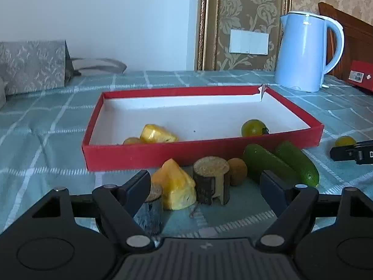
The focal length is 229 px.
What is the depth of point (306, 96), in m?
0.56
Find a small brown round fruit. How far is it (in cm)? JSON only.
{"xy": [237, 176], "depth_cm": 21.9}
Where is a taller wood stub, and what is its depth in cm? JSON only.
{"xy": [212, 180], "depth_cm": 18.7}
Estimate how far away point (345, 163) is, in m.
0.27
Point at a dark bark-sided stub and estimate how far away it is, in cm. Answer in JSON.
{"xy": [150, 210], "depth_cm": 15.4}
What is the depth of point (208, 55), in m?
0.80
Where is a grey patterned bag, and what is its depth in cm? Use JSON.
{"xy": [25, 66], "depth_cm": 41.1}
